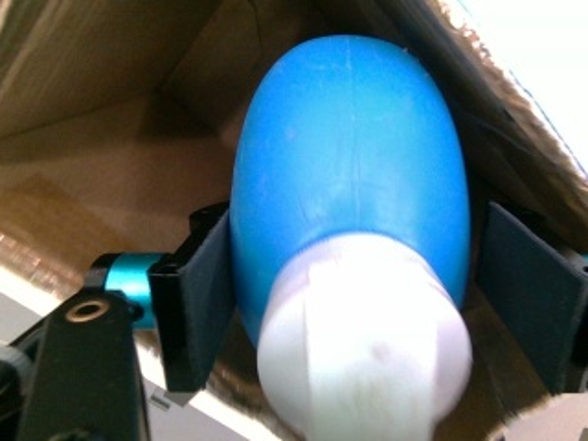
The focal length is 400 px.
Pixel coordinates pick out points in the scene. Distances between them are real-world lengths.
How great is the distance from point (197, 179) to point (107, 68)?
0.198ft

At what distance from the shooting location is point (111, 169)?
0.456ft

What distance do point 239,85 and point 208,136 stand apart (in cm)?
3.6

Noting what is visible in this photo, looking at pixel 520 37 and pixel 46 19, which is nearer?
pixel 46 19

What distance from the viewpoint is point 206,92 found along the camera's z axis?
0.783 feet

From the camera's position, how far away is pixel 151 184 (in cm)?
15.0

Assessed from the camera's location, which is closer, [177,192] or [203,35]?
[177,192]

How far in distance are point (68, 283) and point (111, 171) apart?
0.07 m

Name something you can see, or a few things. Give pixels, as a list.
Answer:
- egg-shaped bottle (351,173)

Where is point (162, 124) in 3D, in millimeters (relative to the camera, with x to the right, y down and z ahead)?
(-63, -47, 199)

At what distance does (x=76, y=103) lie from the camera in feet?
0.44

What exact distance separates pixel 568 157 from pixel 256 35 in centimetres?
19.2

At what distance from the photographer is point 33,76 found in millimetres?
98

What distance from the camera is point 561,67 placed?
22.1cm

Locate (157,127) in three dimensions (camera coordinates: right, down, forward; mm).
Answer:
(-63, -43, 191)

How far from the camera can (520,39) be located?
21.6cm

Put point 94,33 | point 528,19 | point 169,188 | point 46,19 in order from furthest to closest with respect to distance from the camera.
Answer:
point 528,19, point 169,188, point 94,33, point 46,19

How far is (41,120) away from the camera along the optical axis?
0.12m
